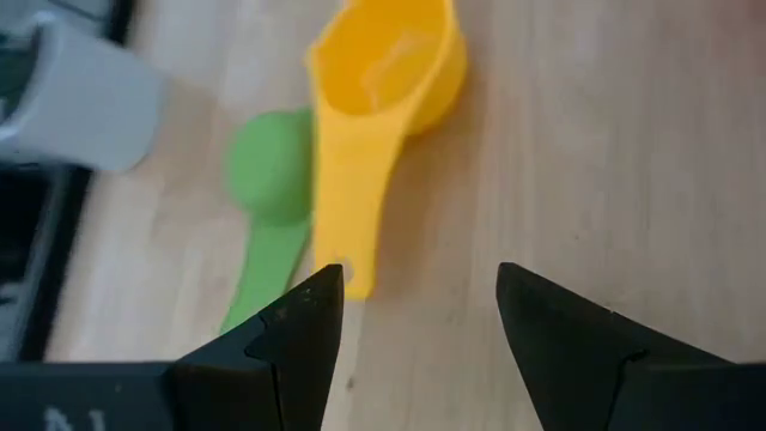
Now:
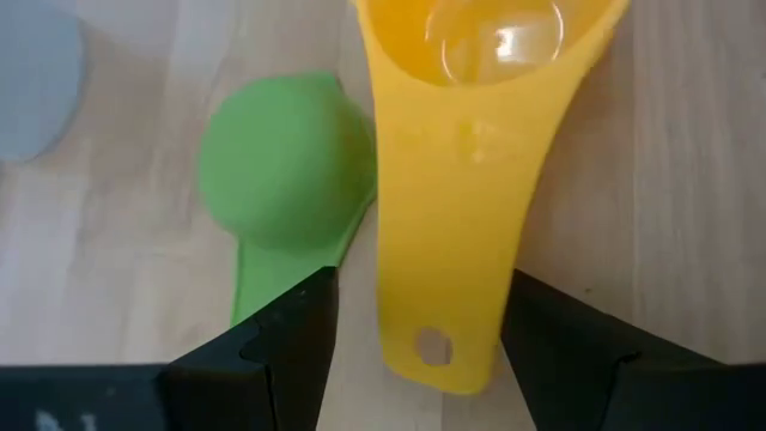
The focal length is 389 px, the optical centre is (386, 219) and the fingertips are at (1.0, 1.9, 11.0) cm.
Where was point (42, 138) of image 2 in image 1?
[136, 154]
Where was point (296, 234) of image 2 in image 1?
[279, 211]
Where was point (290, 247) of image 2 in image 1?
[278, 221]
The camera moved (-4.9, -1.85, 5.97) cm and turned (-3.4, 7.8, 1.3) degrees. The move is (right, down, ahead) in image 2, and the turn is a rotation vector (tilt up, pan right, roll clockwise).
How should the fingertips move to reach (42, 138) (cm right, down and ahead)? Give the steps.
Same point in image 1: (136, 154)
Lens distortion: small
Without the rotation = (136, 154) rotated by (3.4, -7.8, -1.3) degrees = (48, 129)
Disparity in y = 129 - 138 = -9 px, too small to triangulate
Depth ≈ 20.2 cm
Right of the camera ≈ -18.1 cm
Down from the camera ≈ -4.3 cm
Offset = (right, down, depth) - fingertips = (-18.1, -4.3, 20.2) - (1.0, 1.9, 11.0) = (-19.1, -6.2, 9.2) cm
Is that point where the fingertips would close? no
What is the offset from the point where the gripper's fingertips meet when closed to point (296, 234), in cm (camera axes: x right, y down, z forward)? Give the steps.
Same point in image 1: (279, 211)
Lens distortion: small
Without the rotation = (279, 211) rotated by (3.4, -7.8, -1.3) degrees = (219, 190)
Disparity in x = 219 - 296 = -77 px
Pixels from centre = 219 - 386 = -167 px
Depth = (focal length · move right - pixels from centre · move ahead) / disparity = (389 · (-4.9) - (-167) · 5.97) / (-77) = (-1906.1 - (-996.99)) / (-77) = -909.11 / (-77) = 11.8 cm
Right of the camera = (x - centre x) · depth / focal length = (296 - 386) · 11.8 / 389 = -2.7 cm
Down from the camera = (y - centre y) · depth / focal length = (234 - 219) · 11.8 / 389 = 0.5 cm
Offset = (right, down, depth) - fingertips = (-2.7, 0.5, 11.8) - (1.0, 1.9, 11.0) = (-3.7, -1.4, 0.8) cm
Is that point where the fingertips would close? maybe
